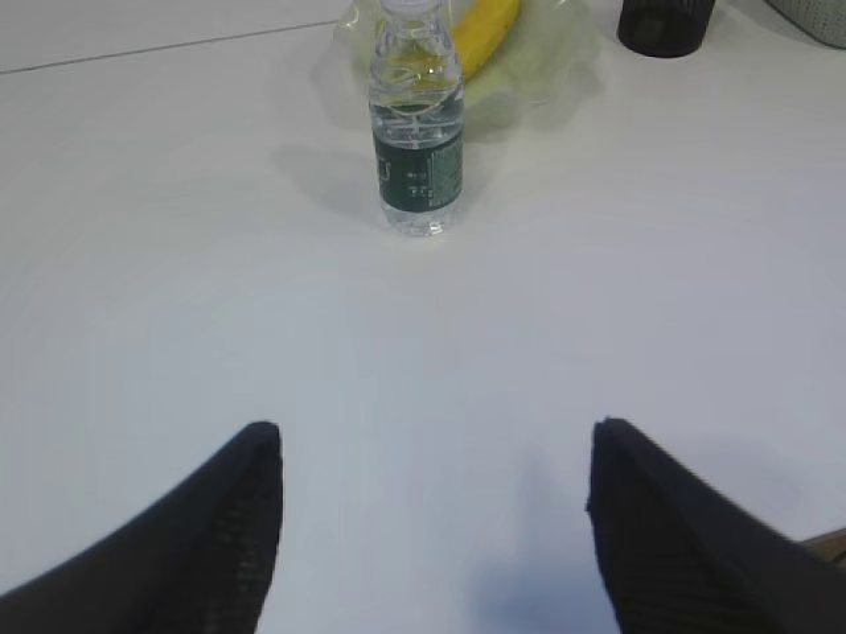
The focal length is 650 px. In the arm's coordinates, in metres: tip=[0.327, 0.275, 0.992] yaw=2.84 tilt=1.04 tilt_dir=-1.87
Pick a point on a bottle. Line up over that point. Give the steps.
Bottle: pixel (415, 66)
Going straight down, the gripper lands: below the image
Gap right in the image ≈ -0.010 m
Gap up in the image ≈ 0.281 m
Image right, in the arm's axes = (cos(yaw), sin(yaw)) = (cos(2.84), sin(2.84)) = (-0.955, 0.297)
Image up, in the arm's axes = (-sin(yaw), cos(yaw)) = (-0.297, -0.955)
Move = gap right × image right + gap up × image up = -0.010 × (-0.955, 0.297) + 0.281 × (-0.297, -0.955) = (-0.074, -0.271) m
New position = tip + move = (0.327, 0.275) + (-0.074, -0.271) = (0.253, 0.004) m
Length of the move = √((-0.074)² + (-0.271)²) = 0.281 m
Lined up already (within 0.02 m)? 0.281 ≥ 0.02, so no
